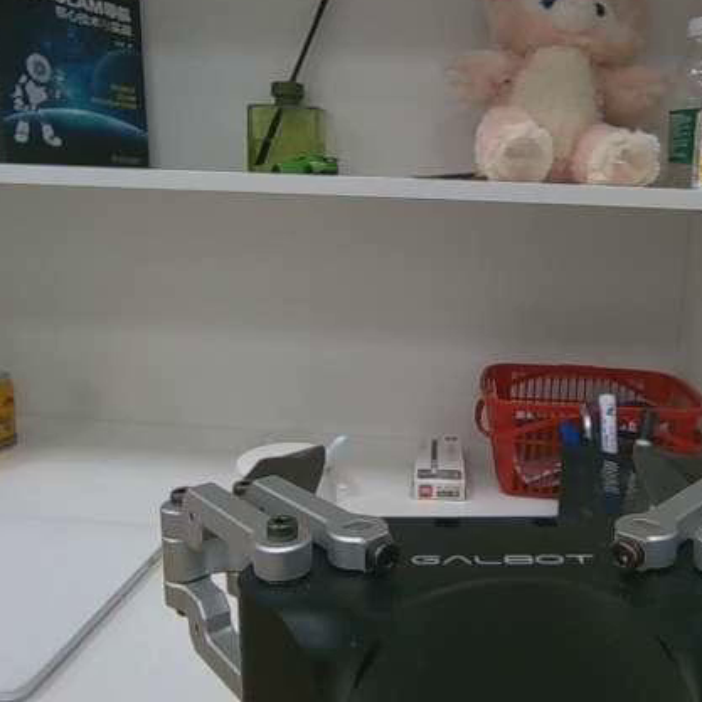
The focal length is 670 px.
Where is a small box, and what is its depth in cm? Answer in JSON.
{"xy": [438, 467], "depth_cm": 76.2}
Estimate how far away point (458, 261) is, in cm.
86.6
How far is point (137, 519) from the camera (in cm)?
66.2
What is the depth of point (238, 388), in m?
0.910
